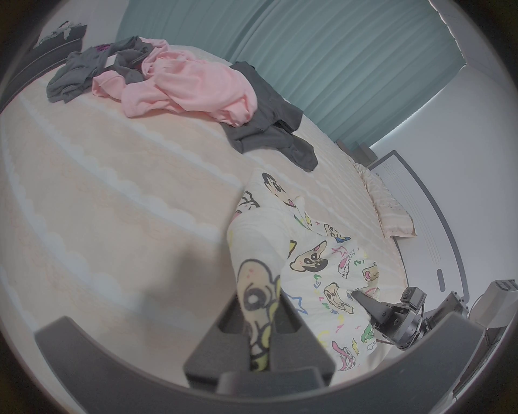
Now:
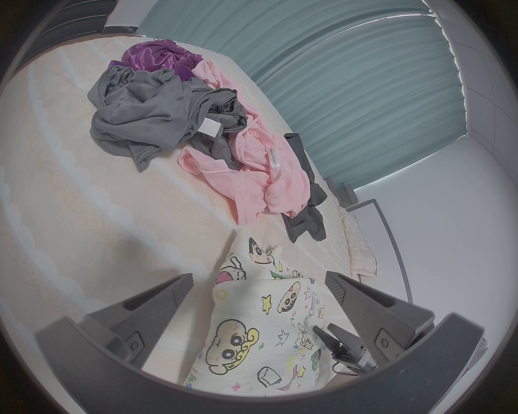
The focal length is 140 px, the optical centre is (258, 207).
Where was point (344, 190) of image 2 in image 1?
[360, 150]
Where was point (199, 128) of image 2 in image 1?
[105, 65]
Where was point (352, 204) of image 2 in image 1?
[371, 162]
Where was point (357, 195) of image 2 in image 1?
[374, 152]
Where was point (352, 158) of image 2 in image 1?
[356, 111]
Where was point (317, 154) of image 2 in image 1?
[316, 116]
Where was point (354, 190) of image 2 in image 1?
[371, 147]
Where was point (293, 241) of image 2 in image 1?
[241, 151]
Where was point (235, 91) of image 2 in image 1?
[138, 37]
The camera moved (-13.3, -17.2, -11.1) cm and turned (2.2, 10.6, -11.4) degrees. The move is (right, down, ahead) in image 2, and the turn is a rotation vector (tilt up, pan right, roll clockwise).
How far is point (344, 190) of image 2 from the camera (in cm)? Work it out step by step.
In image 1: (360, 150)
Lens distortion: too large to triangulate
Estimated depth ~ 172.4 cm
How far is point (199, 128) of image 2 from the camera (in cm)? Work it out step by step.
In image 1: (105, 65)
Lens distortion: too large to triangulate
Estimated depth ~ 15.4 cm
